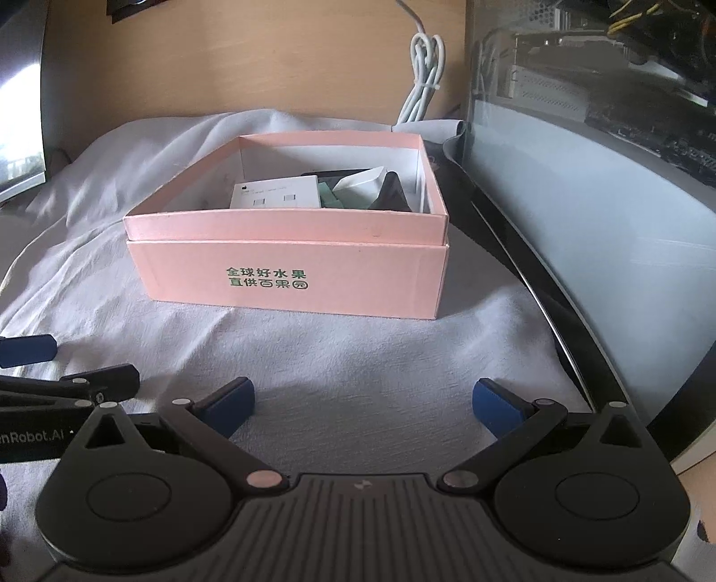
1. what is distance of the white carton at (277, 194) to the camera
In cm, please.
23.5 cm
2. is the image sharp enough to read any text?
Yes, it's sharp enough that the printed characters on the front of the box are readable.
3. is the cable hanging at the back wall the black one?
No, the bundled cable hanging at the back is white.
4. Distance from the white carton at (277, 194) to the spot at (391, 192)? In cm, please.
8.4 cm
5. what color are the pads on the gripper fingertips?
dark blue
